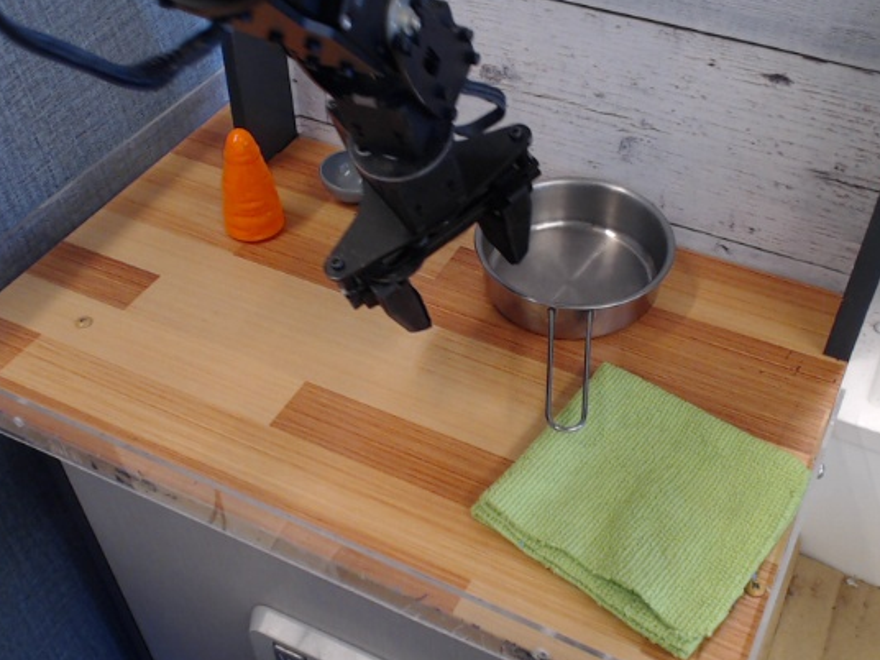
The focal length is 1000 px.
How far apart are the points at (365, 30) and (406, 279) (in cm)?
14.6
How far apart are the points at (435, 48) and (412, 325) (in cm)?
15.1
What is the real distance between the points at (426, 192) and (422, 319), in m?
0.08
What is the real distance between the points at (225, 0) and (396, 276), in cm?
19.1
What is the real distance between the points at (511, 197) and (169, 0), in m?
0.18
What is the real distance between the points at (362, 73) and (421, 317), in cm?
13.5
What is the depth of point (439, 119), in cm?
36.4
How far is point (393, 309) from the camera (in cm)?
42.6
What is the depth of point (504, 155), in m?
0.41
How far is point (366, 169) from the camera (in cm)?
36.5
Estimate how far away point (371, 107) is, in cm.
33.9
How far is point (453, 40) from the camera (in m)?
0.34
